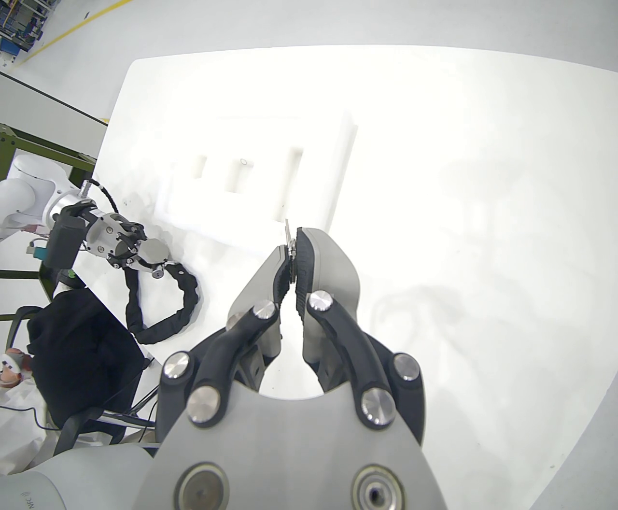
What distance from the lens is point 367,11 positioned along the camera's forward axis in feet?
3.221

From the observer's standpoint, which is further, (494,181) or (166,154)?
(166,154)

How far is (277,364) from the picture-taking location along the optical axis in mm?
326

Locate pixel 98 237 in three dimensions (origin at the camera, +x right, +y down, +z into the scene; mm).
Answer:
(-331, -19, 373)

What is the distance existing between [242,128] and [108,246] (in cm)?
29.4

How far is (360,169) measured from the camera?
0.293 m

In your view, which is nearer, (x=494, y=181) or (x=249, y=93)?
(x=494, y=181)

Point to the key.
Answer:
(289,239)

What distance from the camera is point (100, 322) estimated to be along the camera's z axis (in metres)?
0.633

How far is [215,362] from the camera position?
0.069 meters

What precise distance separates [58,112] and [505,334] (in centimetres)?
211.4

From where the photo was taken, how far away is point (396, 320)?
0.263 m

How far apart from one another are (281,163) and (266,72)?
194 mm

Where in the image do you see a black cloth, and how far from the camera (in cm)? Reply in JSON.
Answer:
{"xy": [81, 353], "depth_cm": 56.4}

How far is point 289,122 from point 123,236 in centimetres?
32.0

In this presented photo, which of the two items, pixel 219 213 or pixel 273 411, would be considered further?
pixel 219 213

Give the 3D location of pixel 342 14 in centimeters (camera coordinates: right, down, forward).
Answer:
(21.4, -113.6, 103.9)

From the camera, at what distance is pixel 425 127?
10.32 inches

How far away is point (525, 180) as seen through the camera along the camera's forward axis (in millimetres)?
216
